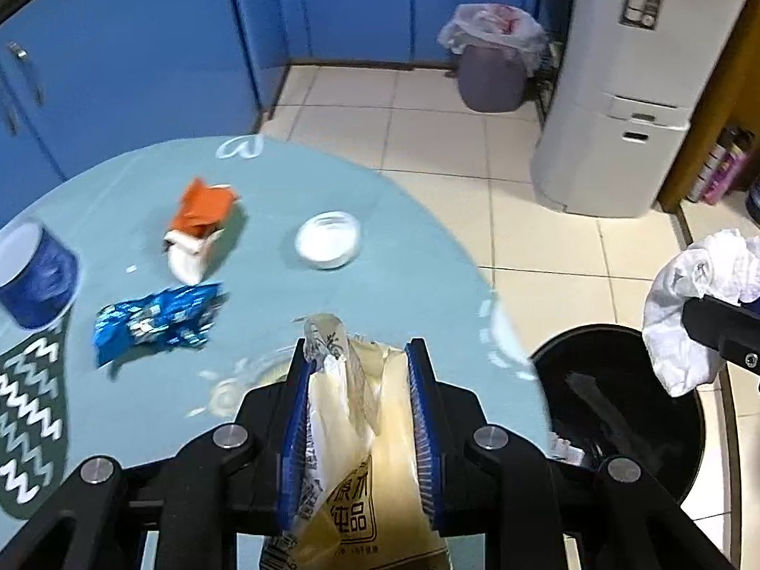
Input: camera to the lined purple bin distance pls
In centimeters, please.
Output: about 116.9 centimetres
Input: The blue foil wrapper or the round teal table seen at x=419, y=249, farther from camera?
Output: the round teal table
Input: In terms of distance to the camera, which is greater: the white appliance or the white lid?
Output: the white appliance
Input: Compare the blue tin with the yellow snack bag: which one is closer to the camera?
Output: the yellow snack bag
